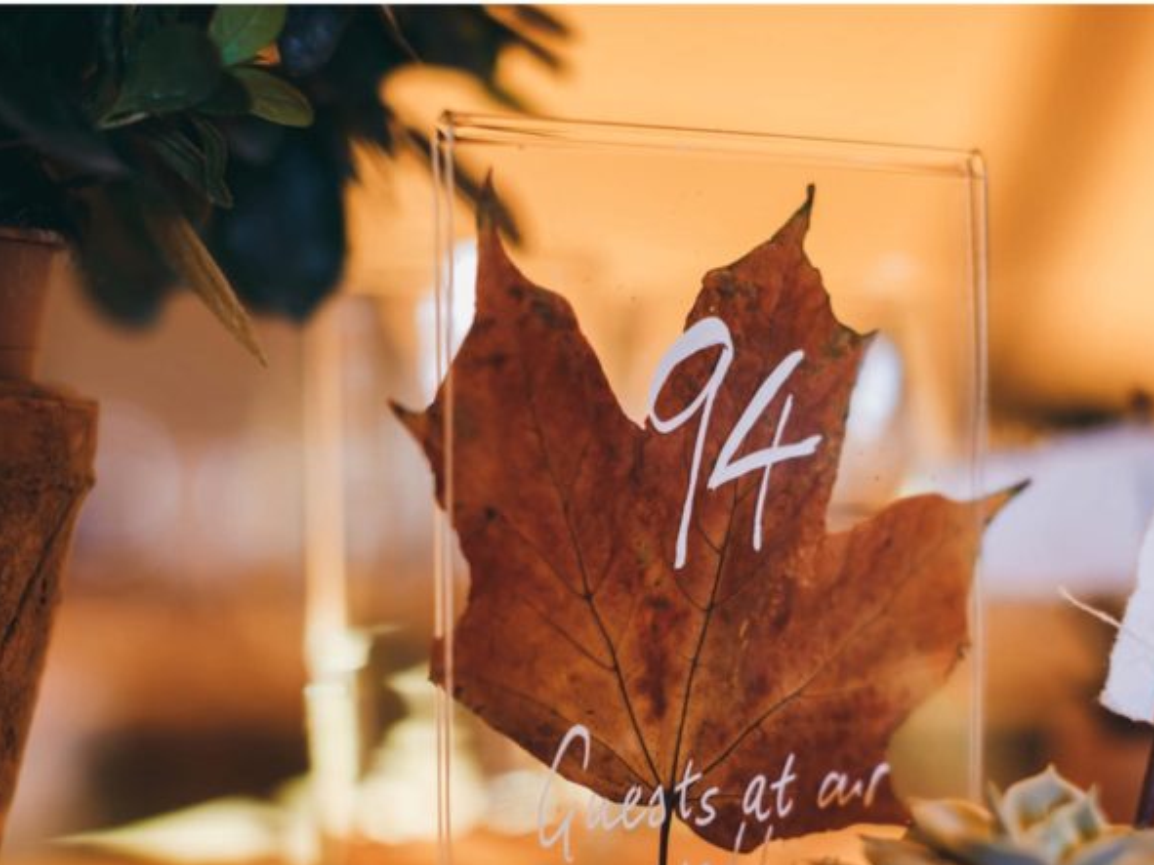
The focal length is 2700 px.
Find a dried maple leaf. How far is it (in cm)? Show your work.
Location: (692, 555)
Opposite edges: (481, 231), (860, 819)
Size in the image = sqrt((860 - 481)^2 + (819 - 231)^2) = 700 px
Actual size ≈ 12.2 cm
Depth = focal length * actual size / size in the image = 2700 * 12.2 / 700 = 47.1 cm
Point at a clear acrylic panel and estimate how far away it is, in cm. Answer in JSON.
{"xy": [672, 524], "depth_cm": 46.9}
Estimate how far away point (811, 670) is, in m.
0.483
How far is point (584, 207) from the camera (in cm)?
47.4
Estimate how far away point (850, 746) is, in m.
0.489
